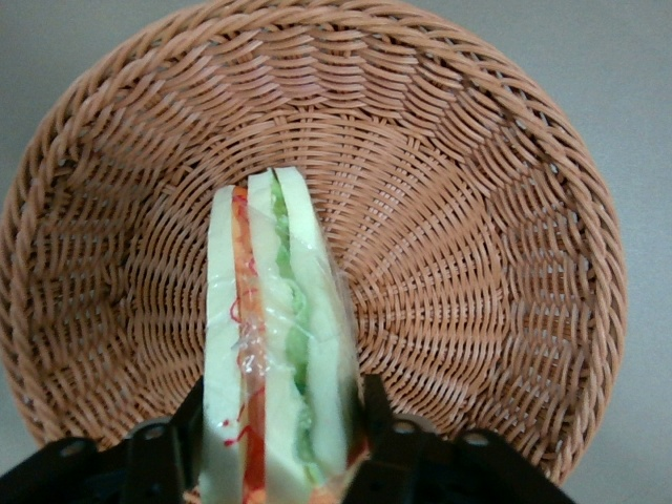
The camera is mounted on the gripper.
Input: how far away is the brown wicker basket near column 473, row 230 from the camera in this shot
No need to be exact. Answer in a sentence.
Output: The brown wicker basket near column 473, row 230 sits about 0.22 meters away.
